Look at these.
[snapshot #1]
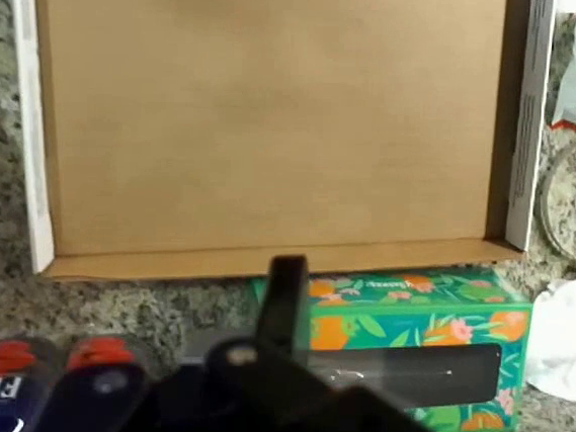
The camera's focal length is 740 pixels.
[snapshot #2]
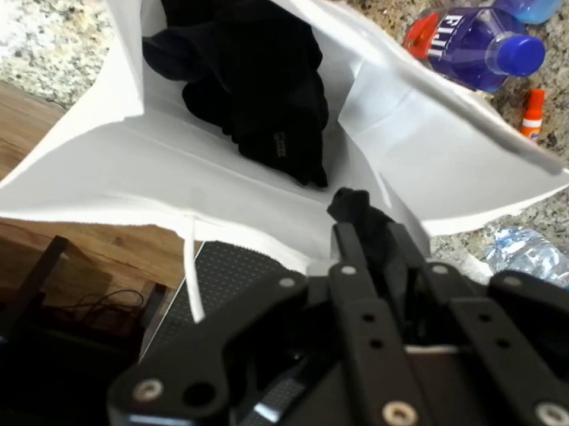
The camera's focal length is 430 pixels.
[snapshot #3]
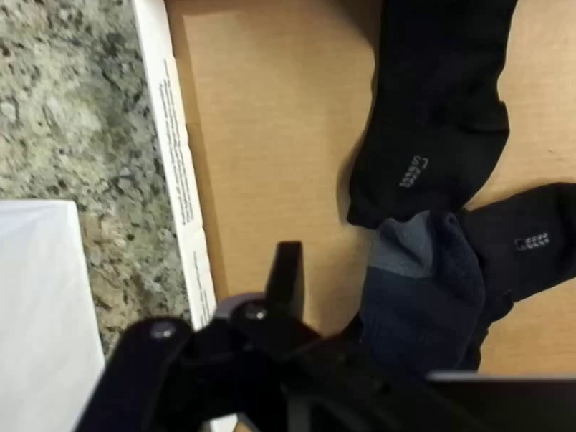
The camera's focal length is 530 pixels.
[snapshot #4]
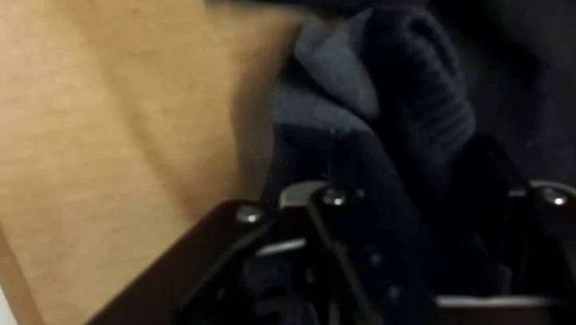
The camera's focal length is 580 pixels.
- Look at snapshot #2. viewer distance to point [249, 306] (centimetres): 10.9
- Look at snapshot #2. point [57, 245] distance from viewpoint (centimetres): 141.6
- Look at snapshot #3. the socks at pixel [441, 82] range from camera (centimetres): 32.4
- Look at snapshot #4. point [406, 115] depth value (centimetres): 15.0
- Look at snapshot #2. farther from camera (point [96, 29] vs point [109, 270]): point [109, 270]
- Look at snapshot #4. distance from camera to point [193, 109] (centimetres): 18.8
